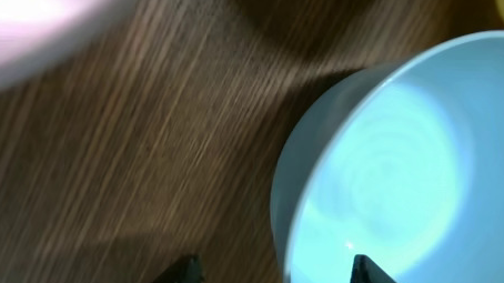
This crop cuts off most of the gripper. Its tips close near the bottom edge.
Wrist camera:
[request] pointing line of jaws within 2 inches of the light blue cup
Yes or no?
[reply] no
